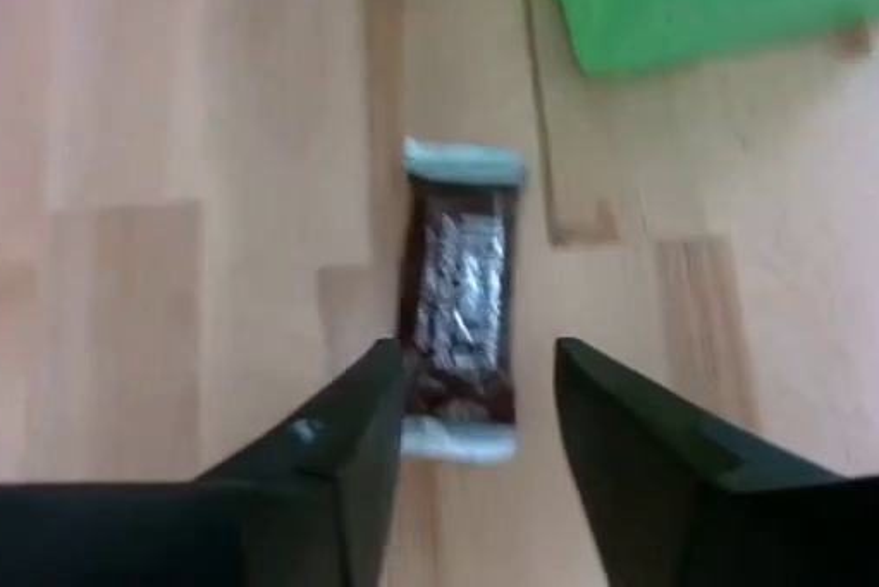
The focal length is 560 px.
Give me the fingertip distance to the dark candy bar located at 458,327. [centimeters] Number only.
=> 2.2
